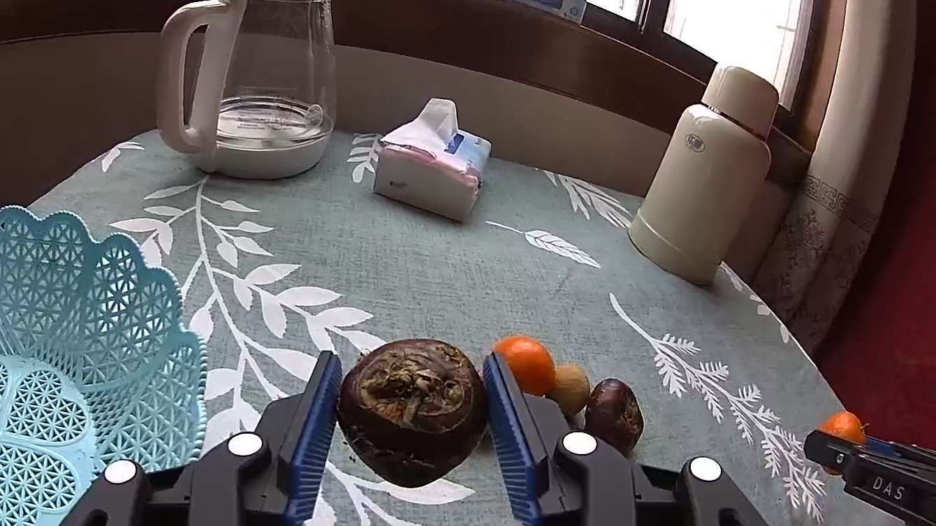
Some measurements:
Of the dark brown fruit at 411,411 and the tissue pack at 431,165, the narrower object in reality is the dark brown fruit.
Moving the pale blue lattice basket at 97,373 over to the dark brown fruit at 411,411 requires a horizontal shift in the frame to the right.
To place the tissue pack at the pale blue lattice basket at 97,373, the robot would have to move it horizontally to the left in the image.
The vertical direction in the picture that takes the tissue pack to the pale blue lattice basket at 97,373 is down.
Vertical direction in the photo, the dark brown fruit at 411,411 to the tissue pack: up.
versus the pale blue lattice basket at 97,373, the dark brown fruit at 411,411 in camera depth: closer
